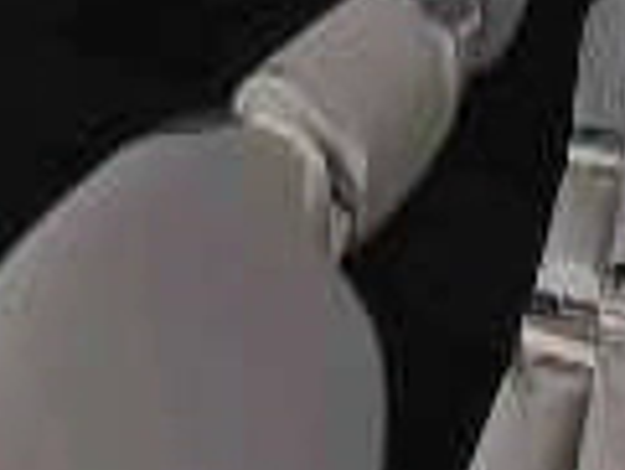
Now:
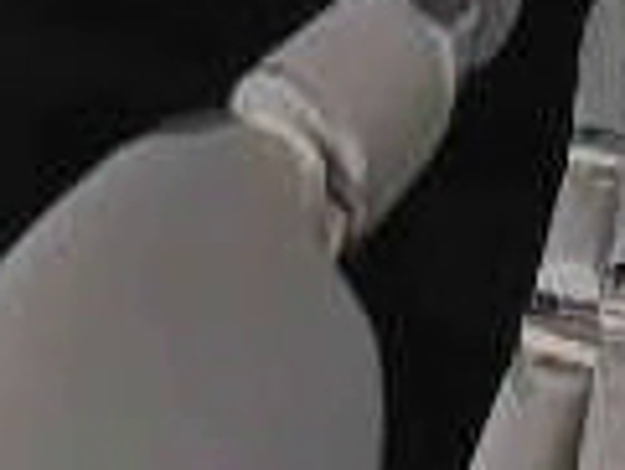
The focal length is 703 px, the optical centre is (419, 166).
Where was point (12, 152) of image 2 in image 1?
[19, 182]
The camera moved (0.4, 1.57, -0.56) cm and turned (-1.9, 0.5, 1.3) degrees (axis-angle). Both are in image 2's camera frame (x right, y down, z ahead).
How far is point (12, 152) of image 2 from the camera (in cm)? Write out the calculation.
Match in image 1: (19, 182)
Lens distortion: too large to triangulate
Estimated depth: about 79.1 cm
